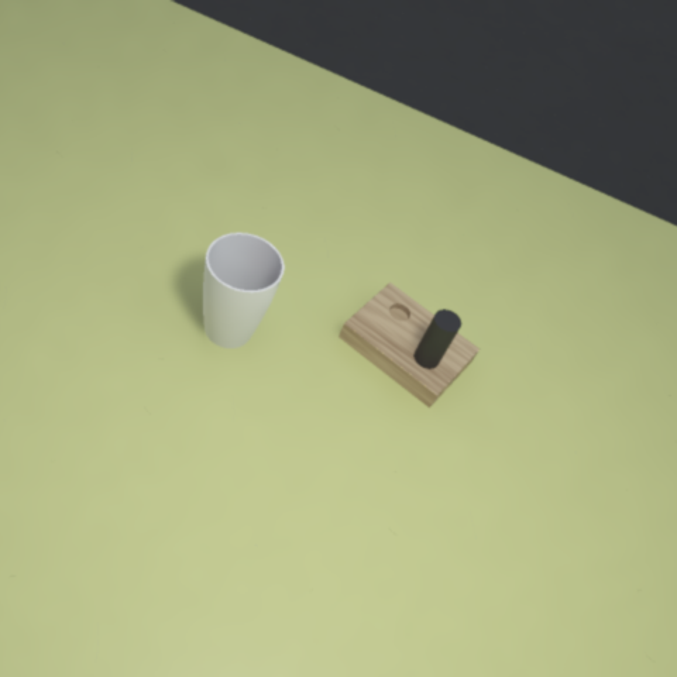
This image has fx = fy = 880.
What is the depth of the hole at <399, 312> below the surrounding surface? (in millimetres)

About 7 mm.

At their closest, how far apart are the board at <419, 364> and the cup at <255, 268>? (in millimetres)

About 71 mm.

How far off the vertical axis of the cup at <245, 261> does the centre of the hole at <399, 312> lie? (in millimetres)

About 147 mm.

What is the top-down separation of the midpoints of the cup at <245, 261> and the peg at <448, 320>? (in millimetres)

About 165 mm.

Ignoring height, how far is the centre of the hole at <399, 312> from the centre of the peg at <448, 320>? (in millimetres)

About 50 mm.

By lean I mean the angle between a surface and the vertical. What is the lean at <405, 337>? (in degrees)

About 90°.

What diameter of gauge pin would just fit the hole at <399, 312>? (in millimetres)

About 19 mm.

